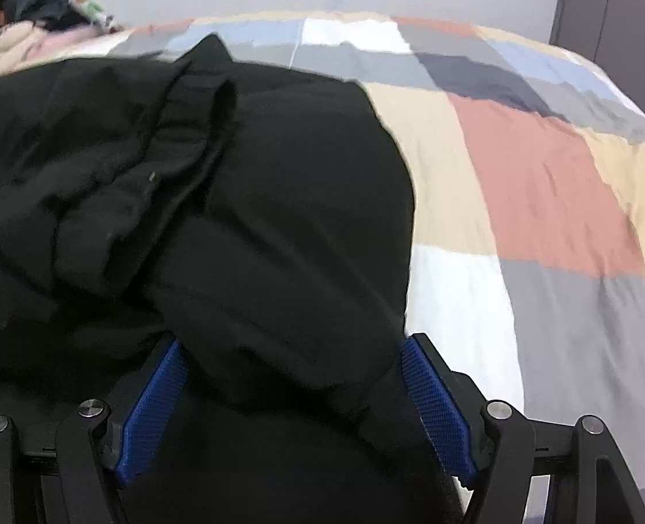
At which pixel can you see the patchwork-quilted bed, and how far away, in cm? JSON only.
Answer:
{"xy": [555, 181], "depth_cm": 27.9}

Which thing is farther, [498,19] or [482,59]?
[498,19]

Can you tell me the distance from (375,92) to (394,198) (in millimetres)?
277

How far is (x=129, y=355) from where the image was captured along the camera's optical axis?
0.107m

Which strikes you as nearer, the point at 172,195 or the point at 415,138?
the point at 172,195

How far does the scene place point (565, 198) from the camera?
0.265 meters

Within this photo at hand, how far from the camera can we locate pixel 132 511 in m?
0.099

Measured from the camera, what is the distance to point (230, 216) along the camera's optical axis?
0.124 meters

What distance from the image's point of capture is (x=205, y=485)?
11.7 centimetres

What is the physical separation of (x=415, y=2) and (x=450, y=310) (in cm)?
171.0

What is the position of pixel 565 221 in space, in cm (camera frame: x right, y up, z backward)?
(20.7, 3.1, -24.6)

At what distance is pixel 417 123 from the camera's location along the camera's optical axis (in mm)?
329

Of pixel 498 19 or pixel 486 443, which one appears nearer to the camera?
pixel 486 443

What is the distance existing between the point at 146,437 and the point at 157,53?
656mm

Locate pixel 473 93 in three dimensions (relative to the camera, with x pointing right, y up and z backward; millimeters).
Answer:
(197, 209, -384)

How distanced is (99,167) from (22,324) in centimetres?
6.8

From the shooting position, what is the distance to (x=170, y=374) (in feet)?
0.315

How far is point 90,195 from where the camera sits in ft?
0.356
